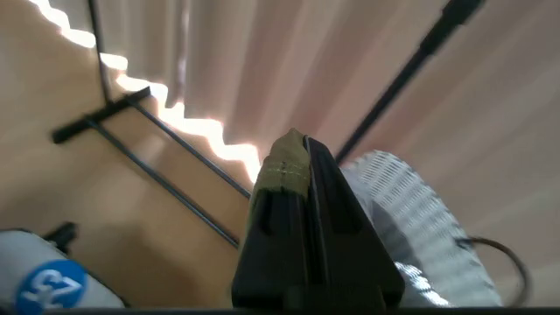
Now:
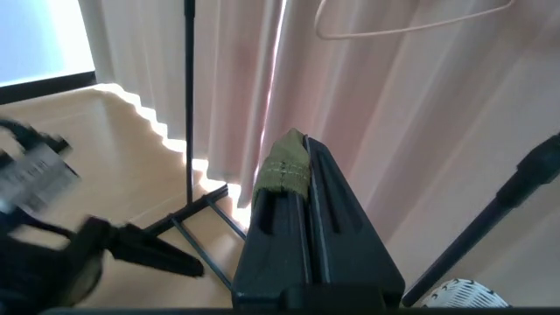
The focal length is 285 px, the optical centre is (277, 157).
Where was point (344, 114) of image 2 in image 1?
out of view
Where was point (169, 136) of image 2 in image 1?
[71, 27]
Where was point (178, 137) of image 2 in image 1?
[82, 28]
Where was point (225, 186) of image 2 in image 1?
[149, 87]
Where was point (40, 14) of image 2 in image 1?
out of view
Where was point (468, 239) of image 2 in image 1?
[390, 95]
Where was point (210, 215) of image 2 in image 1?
[134, 116]
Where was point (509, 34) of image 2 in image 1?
out of view
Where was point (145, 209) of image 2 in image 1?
[52, 110]
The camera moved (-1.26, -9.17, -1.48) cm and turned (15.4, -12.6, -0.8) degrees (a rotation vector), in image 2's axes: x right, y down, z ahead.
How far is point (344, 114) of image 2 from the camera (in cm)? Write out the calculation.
In image 1: out of view, so can't triangulate
Depth: about 66.6 cm
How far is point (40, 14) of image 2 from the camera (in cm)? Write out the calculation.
In image 1: out of view, so can't triangulate
Depth: about 135.9 cm
